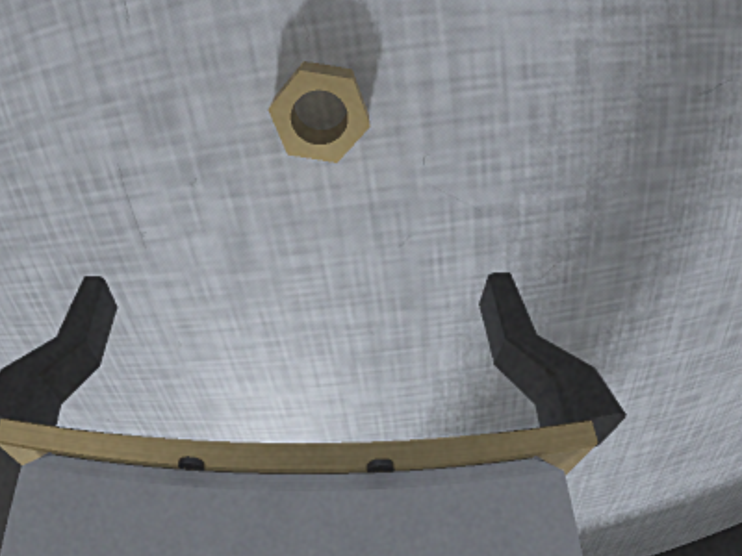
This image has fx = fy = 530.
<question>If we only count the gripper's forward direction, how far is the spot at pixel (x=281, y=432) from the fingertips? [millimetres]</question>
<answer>~48 mm</answer>
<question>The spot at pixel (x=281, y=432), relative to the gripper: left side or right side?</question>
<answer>left</answer>
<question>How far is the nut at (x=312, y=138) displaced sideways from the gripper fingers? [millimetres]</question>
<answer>4 mm to the right</answer>
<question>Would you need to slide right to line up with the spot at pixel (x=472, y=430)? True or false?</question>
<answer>true</answer>
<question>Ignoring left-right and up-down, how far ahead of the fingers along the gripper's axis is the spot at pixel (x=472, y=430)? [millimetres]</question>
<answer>~43 mm</answer>
